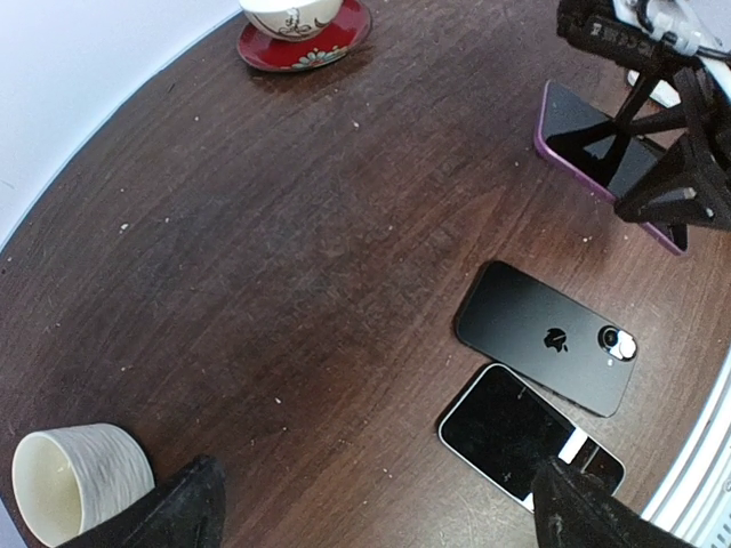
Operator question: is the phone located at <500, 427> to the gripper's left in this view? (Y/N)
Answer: N.
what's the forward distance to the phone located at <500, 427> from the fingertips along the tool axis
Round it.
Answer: 13 cm.
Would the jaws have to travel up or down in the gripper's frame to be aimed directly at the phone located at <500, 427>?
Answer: Down.
